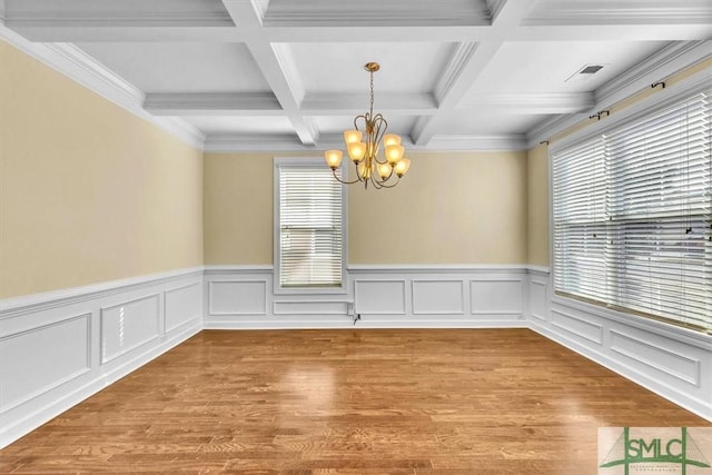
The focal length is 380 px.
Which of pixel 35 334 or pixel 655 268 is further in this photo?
pixel 655 268

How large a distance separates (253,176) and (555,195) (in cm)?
397

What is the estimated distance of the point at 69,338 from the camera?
2854 mm

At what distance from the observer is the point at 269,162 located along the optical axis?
5.30m

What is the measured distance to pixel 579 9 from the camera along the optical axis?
7.58ft

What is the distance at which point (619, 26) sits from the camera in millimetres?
2326

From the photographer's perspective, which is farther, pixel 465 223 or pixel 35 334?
pixel 465 223

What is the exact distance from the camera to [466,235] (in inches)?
211

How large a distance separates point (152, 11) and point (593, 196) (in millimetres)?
4149

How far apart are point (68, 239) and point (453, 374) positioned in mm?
3362

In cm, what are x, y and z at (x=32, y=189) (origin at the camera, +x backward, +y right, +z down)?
(-253, -216, -32)

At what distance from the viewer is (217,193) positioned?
5.29 m

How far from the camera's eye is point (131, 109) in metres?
3.65

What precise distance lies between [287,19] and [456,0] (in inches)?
41.1

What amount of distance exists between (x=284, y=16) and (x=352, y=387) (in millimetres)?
2779

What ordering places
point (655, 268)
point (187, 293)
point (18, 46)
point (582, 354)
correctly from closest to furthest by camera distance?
point (18, 46), point (655, 268), point (582, 354), point (187, 293)

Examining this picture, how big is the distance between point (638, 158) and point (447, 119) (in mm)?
1940

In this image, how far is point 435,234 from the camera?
17.6 feet

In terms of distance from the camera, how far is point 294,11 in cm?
230

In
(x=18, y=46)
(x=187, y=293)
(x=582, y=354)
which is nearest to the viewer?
(x=18, y=46)

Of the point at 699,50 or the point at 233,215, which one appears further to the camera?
the point at 233,215

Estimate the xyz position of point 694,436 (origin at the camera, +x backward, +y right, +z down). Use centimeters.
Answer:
(-243, 218, 128)

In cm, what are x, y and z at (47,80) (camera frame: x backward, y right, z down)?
(-266, -217, -110)
